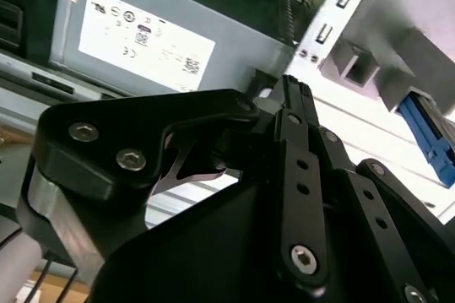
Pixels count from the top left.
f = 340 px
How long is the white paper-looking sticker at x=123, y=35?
about 7.8 cm

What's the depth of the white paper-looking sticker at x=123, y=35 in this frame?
about 20.4 cm

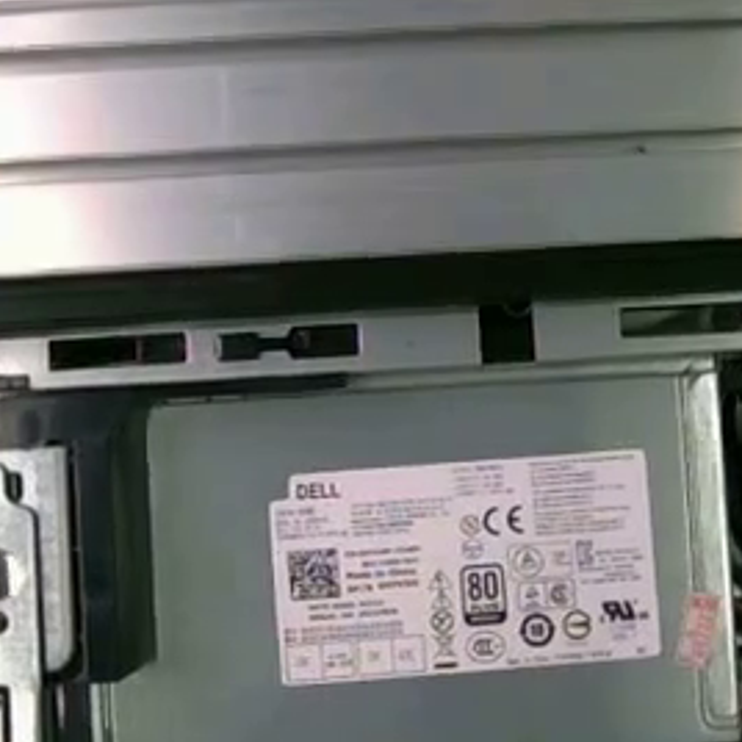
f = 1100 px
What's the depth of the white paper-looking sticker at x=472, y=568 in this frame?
about 22.2 cm

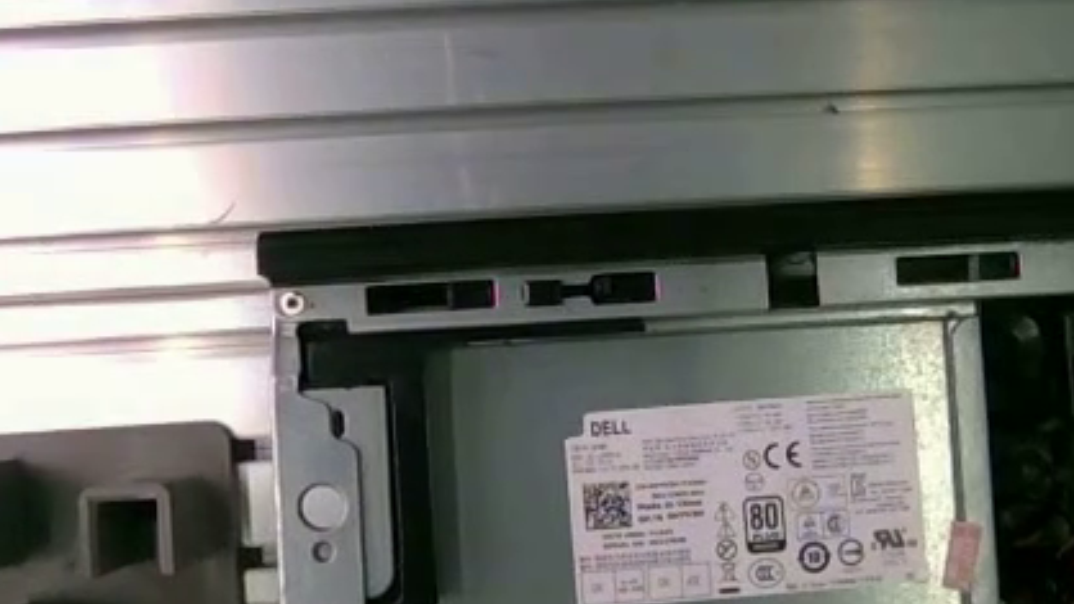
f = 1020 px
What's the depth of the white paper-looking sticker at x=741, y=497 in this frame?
about 22.1 cm

